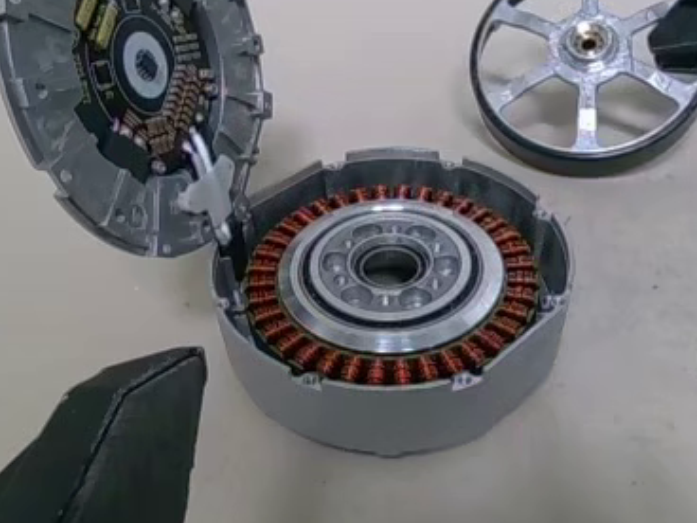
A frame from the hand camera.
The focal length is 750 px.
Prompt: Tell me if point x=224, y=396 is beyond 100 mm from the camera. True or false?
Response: True

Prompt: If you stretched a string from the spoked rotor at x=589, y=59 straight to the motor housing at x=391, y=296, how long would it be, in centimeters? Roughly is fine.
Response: 11

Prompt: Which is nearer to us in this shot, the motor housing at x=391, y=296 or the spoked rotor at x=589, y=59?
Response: motor housing

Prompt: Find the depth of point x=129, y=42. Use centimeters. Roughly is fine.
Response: 14

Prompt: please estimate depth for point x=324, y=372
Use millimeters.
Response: 141

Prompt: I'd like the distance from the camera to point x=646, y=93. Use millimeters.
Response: 227

